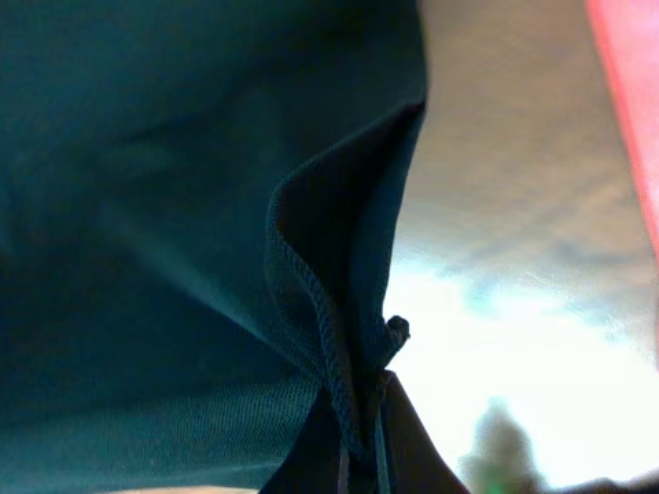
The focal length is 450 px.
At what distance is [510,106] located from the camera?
284 millimetres

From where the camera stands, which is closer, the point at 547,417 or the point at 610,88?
the point at 610,88

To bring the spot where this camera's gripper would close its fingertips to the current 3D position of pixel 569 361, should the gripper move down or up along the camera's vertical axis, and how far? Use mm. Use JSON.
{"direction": "down", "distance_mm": 50}

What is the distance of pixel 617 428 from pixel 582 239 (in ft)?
0.494

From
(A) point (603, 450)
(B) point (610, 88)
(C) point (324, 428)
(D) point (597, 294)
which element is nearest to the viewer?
(C) point (324, 428)

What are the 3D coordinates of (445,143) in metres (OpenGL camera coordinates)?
(0.080, 0.071, -0.300)

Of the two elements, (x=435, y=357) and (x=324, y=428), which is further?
(x=435, y=357)

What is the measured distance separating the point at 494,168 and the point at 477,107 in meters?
0.042

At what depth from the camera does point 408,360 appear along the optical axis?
1.138 ft

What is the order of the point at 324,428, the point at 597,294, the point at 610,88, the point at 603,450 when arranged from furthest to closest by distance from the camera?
1. the point at 603,450
2. the point at 597,294
3. the point at 610,88
4. the point at 324,428

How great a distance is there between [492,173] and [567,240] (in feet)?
0.230

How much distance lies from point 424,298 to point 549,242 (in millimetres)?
97

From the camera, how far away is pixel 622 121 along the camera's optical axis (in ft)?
0.880

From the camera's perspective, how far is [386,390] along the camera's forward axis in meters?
0.083

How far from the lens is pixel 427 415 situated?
354 millimetres

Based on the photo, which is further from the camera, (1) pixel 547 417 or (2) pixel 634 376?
(1) pixel 547 417

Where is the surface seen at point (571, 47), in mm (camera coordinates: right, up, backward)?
(151, 125, -266)

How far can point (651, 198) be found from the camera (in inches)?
10.75

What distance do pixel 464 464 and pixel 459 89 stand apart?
0.292 meters

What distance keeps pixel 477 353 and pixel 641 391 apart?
120 millimetres

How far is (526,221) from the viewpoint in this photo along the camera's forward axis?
29.9cm

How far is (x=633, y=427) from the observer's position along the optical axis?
315mm

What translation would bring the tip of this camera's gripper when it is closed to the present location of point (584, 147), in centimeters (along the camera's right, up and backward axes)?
(16.0, 9.9, -18.4)

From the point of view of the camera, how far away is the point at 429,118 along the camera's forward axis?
0.979 feet

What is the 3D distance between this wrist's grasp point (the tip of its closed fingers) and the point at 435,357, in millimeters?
262

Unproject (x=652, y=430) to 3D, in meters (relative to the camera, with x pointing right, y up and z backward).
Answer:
(0.240, -0.136, -0.312)

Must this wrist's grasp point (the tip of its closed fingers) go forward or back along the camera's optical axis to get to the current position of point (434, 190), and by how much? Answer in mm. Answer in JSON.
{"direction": "forward", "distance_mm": 215}
